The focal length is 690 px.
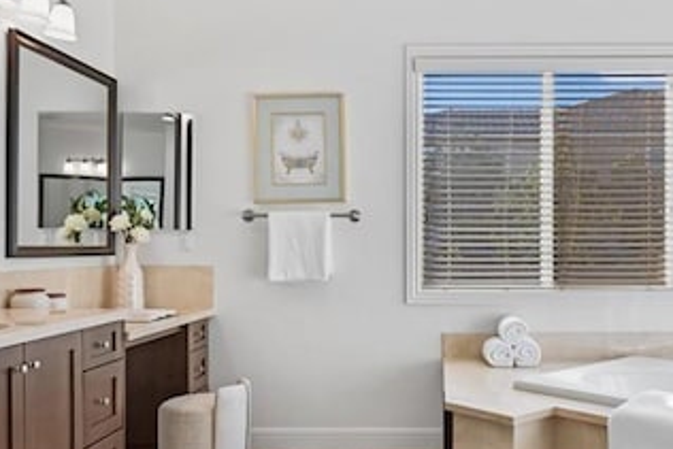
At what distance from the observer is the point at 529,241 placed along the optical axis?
143 inches

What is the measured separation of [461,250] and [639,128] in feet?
3.85

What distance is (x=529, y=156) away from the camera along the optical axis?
12.0 ft

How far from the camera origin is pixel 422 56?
3.70 meters

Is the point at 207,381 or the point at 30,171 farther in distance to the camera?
the point at 207,381

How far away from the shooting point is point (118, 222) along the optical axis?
3.67m

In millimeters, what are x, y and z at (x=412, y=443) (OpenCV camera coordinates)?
(414, 1178, 3641)

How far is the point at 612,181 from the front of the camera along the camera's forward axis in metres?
3.58

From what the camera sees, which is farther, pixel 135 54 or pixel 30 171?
pixel 135 54

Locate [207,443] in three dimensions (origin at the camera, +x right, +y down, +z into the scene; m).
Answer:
(-0.53, 0.93, 2.99)

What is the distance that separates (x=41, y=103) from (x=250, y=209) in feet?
3.58

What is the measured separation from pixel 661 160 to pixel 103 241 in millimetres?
2951

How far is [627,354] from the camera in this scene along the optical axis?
3.46 meters

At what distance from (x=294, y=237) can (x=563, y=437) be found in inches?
69.0

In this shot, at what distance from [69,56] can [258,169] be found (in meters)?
1.01

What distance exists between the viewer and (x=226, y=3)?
3875 millimetres

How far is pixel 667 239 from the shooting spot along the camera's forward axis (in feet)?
11.5

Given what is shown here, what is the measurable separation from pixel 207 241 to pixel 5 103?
120 cm

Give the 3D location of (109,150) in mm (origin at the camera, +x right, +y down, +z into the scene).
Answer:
(-1134, -376, 3774)

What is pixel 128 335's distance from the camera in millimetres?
2987
